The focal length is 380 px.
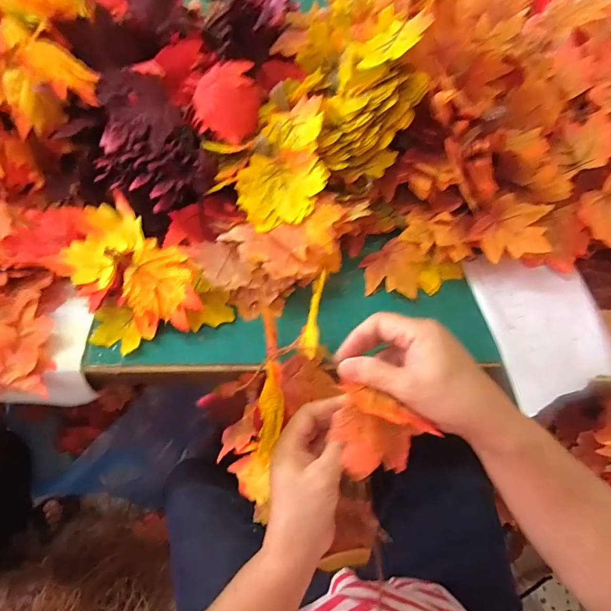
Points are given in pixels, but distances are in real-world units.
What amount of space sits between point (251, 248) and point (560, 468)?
34.3 centimetres

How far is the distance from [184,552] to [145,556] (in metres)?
0.435

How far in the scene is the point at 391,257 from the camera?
0.481 meters

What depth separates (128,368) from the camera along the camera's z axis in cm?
42.4

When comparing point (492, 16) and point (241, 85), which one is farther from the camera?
point (492, 16)

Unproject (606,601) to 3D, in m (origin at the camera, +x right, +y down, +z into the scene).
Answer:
(0.218, 0.215, 0.266)

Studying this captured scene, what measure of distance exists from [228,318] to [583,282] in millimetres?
441

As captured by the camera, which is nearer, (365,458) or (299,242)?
(365,458)

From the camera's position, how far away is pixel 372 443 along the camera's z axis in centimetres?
28.5

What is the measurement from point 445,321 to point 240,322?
248 millimetres

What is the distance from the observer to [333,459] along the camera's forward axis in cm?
29.0

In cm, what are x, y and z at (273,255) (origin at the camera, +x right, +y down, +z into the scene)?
(-3.7, -5.6, 43.3)

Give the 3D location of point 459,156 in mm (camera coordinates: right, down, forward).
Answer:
(169, -163, 428)

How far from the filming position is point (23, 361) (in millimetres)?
410

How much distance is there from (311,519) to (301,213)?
30.5cm

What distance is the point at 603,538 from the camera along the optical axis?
25.2 centimetres

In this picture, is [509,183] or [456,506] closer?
[509,183]

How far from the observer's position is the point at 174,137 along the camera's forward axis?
1.433ft

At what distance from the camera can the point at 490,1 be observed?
1.932ft

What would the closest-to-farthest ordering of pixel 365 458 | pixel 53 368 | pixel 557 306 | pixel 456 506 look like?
pixel 365 458 < pixel 53 368 < pixel 557 306 < pixel 456 506

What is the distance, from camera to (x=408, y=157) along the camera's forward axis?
1.600ft

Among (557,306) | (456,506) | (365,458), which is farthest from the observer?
(456,506)

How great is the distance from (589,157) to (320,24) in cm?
37.4
